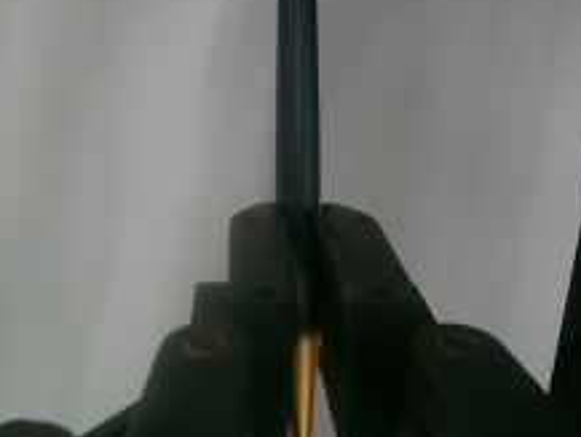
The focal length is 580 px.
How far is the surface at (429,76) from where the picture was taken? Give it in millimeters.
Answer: 205 millimeters
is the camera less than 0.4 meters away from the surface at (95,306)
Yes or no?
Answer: yes
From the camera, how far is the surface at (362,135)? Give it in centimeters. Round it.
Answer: 19 centimeters
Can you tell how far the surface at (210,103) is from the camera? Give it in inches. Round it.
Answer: 7 inches
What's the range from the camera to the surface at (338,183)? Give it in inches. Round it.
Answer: 7 inches
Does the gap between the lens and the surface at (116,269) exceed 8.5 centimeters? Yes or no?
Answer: yes
